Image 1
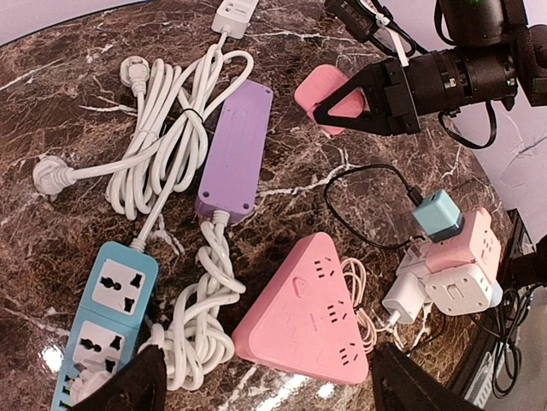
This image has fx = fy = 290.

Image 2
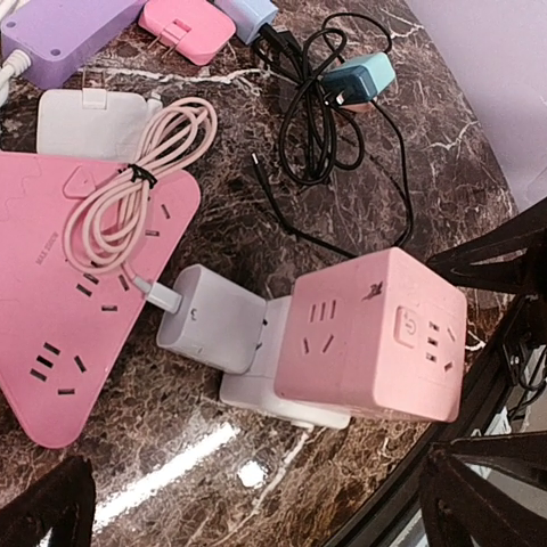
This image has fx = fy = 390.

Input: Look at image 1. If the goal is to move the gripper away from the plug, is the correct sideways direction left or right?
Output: right
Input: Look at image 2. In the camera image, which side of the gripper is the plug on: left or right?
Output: right
